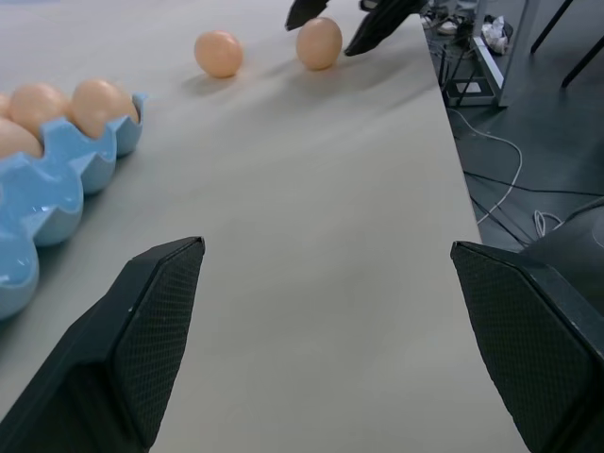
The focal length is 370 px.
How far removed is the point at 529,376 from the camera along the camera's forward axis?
6.8cm

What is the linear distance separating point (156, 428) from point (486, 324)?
0.07 meters

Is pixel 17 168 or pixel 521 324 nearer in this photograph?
pixel 521 324

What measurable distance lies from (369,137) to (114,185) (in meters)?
0.19

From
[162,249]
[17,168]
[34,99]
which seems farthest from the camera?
[34,99]

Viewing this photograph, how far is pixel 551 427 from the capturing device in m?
0.06

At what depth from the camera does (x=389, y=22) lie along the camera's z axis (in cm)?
30.5

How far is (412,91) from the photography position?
311 mm

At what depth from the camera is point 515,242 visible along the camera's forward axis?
1.10m

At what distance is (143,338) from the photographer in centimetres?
6.5

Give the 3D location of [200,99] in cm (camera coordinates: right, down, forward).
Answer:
(-9.5, -12.1, 34.9)

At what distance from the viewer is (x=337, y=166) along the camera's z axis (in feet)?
0.80

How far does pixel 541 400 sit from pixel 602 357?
0.01m

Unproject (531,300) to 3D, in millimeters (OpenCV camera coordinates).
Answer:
(42, 13, 68)

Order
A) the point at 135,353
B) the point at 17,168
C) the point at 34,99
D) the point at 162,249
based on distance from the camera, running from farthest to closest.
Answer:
the point at 34,99 → the point at 17,168 → the point at 162,249 → the point at 135,353

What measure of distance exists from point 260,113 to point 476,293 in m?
0.26

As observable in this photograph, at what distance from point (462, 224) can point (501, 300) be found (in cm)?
13.0

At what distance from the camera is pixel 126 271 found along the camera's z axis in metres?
0.07

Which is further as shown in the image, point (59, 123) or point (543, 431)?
point (59, 123)

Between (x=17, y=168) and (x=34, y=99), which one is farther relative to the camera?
(x=34, y=99)

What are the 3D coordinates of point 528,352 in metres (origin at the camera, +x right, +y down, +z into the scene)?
(0.042, 0.023, 0.069)

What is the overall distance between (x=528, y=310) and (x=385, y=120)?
0.23 m

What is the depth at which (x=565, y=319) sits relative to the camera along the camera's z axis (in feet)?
0.20
